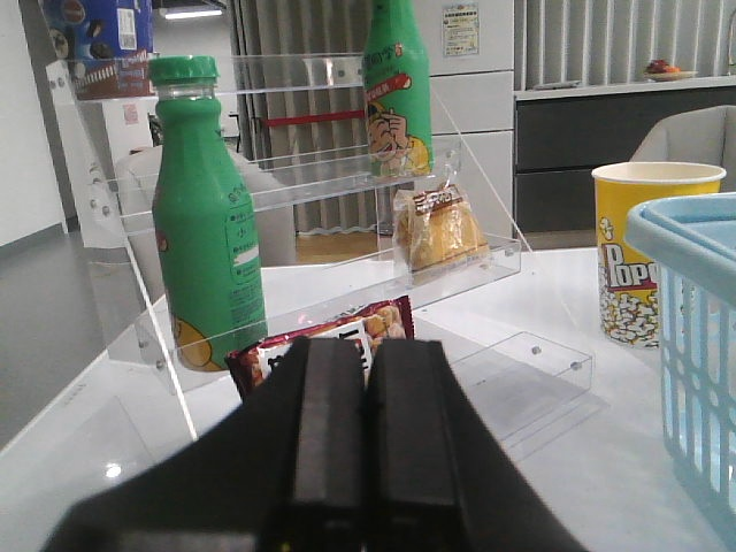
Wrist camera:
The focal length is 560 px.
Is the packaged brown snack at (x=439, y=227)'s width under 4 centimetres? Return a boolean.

false

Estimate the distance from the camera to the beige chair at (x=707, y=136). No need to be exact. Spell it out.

one hundred fifty-nine centimetres

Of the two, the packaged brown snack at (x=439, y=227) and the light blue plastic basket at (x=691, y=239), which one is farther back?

the packaged brown snack

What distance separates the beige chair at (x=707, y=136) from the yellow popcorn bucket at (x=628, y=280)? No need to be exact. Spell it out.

one hundred twenty-seven centimetres

